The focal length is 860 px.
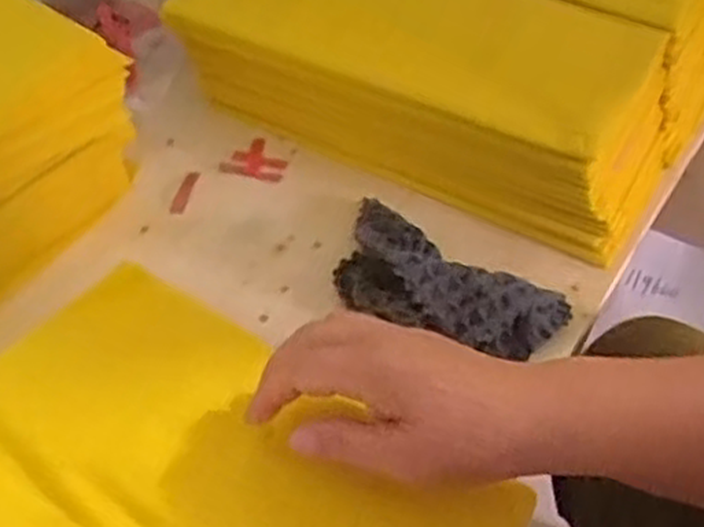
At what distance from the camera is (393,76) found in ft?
1.949

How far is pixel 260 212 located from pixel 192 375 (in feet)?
0.735

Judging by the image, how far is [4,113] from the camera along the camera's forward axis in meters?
0.541

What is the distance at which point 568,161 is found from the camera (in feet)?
1.819

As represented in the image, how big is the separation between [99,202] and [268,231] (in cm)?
12.9

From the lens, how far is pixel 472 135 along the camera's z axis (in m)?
0.581

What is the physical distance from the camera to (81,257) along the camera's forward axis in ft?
2.139

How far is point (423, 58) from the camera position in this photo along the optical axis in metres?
0.594

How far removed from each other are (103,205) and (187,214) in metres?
0.063

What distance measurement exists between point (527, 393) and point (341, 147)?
362mm

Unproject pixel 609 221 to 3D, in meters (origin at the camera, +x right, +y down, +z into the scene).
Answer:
(0.181, -0.030, 0.595)

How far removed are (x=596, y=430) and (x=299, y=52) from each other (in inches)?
14.72

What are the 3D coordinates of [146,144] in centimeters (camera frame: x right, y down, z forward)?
(-16.5, -9.8, 70.1)

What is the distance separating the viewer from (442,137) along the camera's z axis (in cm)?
60.5

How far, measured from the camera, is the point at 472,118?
0.567 m

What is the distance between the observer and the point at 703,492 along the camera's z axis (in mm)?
371

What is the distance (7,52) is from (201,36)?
16.6 cm

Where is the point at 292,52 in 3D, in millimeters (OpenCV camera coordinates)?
(-43, -158, 630)
